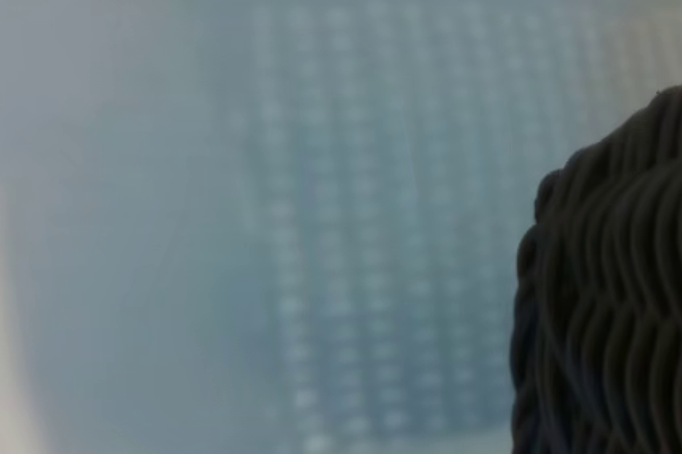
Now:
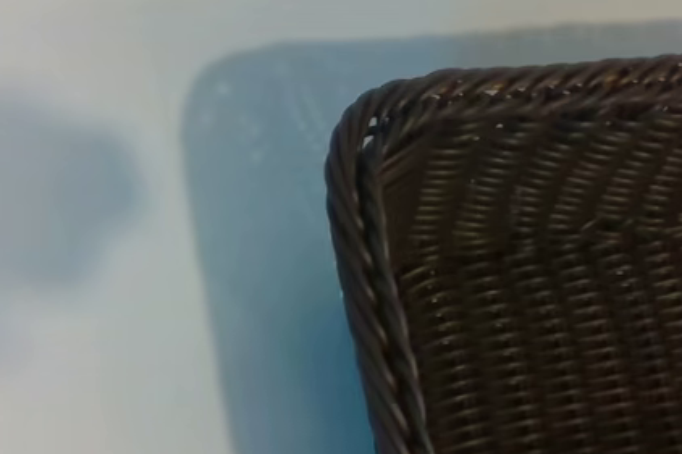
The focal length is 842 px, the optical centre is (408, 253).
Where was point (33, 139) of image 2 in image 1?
[52, 59]
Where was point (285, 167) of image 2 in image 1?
[396, 159]
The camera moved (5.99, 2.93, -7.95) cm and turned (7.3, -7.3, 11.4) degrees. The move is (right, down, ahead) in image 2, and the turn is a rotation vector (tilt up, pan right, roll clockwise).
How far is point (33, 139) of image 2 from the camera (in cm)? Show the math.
In image 1: (52, 59)
Lens distortion: small
Without the rotation = (52, 59) rotated by (-7.3, 7.3, -11.4) degrees = (158, 234)
Disparity in x = 158 - 33 = 125 px
Pixels from centre = 158 - 408 = -250 px
Depth = (focal length * move right - pixels from centre * move ahead) / disparity = (842 * 5.99 - (-250) * (-7.95)) / 125 = (5043.58 - 1987.5) / 125 = 3056.08 / 125 = 24.4 cm
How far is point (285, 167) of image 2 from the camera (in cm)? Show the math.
In image 1: (396, 159)
Lens distortion: small
Without the rotation = (396, 159) rotated by (-7.3, 7.3, -11.4) degrees = (495, 259)
Disparity in x = 495 - 285 = 210 px
Pixels from centre = 495 - 408 = 87 px
Depth = (focal length * move right - pixels from centre * move ahead) / disparity = (842 * 5.99 - 87 * (-7.95)) / 210 = (5043.58 - (-691.65)) / 210 = 5735.23 / 210 = 27.3 cm
